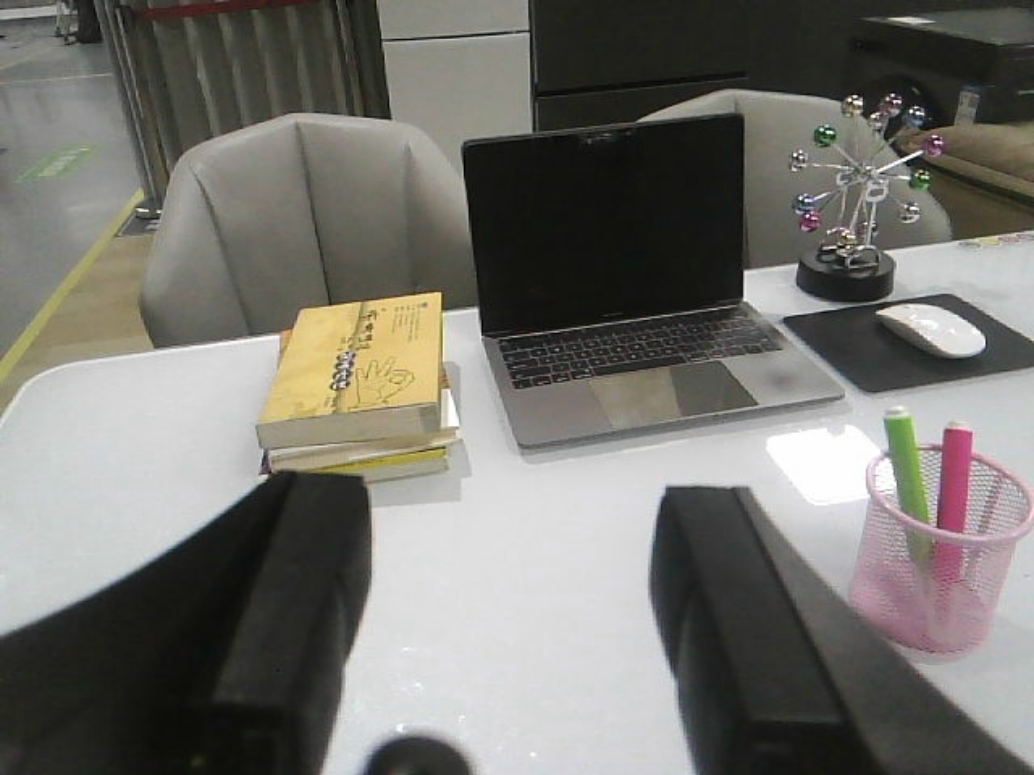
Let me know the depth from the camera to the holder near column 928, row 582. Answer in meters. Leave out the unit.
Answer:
0.457
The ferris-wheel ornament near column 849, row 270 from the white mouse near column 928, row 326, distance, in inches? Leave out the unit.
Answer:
5.2
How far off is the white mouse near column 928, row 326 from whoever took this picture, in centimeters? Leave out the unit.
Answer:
79.2
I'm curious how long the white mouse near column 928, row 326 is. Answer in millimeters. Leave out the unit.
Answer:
100
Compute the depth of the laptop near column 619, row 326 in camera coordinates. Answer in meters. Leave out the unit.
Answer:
0.856
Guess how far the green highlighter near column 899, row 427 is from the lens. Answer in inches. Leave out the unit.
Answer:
19.0
